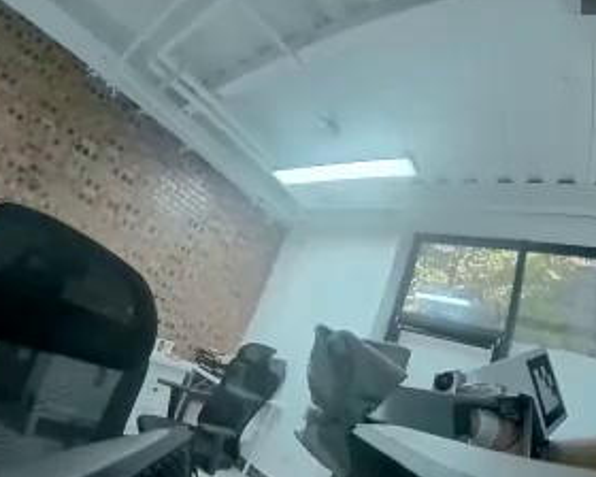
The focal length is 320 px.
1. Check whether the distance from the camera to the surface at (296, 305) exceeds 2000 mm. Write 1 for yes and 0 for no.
1
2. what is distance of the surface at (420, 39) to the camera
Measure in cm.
Roughly 164.1 cm.
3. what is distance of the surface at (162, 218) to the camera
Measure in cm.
261.4 cm, roughly.
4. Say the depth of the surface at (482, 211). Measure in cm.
About 253.2 cm.
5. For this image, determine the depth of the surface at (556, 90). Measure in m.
It's about 1.524 m away.
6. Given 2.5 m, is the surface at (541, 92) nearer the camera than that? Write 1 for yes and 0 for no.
1
